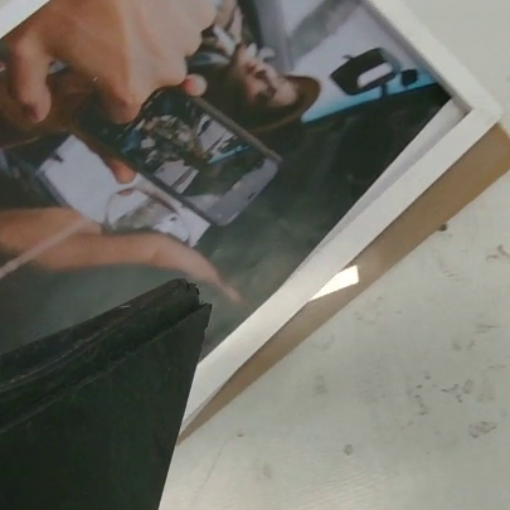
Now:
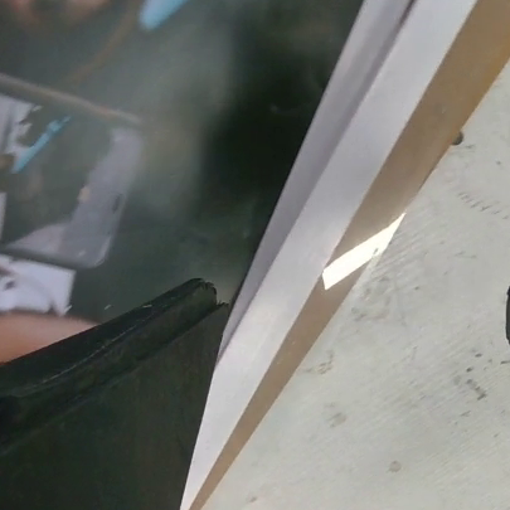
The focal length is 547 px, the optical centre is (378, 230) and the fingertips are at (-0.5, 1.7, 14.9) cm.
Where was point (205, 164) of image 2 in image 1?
[305, 191]
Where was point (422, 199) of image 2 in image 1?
[415, 255]
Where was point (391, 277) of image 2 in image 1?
[384, 298]
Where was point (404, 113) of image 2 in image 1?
[411, 197]
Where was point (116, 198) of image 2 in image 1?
[251, 193]
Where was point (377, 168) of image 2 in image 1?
[388, 221]
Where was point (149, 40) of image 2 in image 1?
[301, 126]
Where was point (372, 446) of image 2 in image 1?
[338, 422]
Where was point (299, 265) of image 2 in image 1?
[328, 263]
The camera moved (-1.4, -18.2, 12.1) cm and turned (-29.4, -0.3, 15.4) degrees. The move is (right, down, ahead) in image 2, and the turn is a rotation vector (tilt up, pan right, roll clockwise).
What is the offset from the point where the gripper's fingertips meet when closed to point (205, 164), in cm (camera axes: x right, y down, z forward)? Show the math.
Match in image 1: (305, 191)
Lens distortion: small
Without the rotation = (305, 191) rotated by (29.4, 0.3, -15.4) degrees = (243, -100)
Disparity in y = -100 - 164 = -264 px
Pixels from centre = -100 - 230 = -330 px
Depth = (focal length * move down - pixels from centre * move ahead) / disparity = (547 * (-18.2) - (-330) * 12.1) / (-264) = (-9955.4 - (-3993)) / (-264) = -5962.4 / (-264) = 22.6 cm
Right of the camera = (x - centre x) * depth / focal length = (205 - 378) * 22.6 / 547 = -7.1 cm
Down from the camera = (y - centre y) * depth / focal length = (164 - 230) * 22.6 / 547 = -2.7 cm
Offset = (right, down, depth) - fingertips = (-7.1, -2.7, 22.6) - (-0.5, 1.7, 14.9) = (-6.6, -4.4, 7.7) cm
Would the fingertips close on that exact spot? no
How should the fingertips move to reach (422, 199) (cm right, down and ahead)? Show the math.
Match in image 1: (415, 255)
Lens distortion: small
Without the rotation = (415, 255) rotated by (29.4, 0.3, -15.4) degrees = (387, -56)
Disparity in y = -56 - 199 = -255 px
Pixels from centre = -56 - 230 = -286 px
Depth = (focal length * move down - pixels from centre * move ahead) / disparity = (547 * (-18.2) - (-286) * 12.1) / (-255) = (-9955.4 - (-3460.6)) / (-255) = -6494.8 / (-255) = 25.5 cm
Right of the camera = (x - centre x) * depth / focal length = (422 - 378) * 25.5 / 547 = 2.1 cm
Down from the camera = (y - centre y) * depth / focal length = (199 - 230) * 25.5 / 547 = -1.4 cm
Offset = (right, down, depth) - fingertips = (2.1, -1.4, 25.5) - (-0.5, 1.7, 14.9) = (2.6, -3.1, 10.6) cm
Would the fingertips close on that exact spot? no
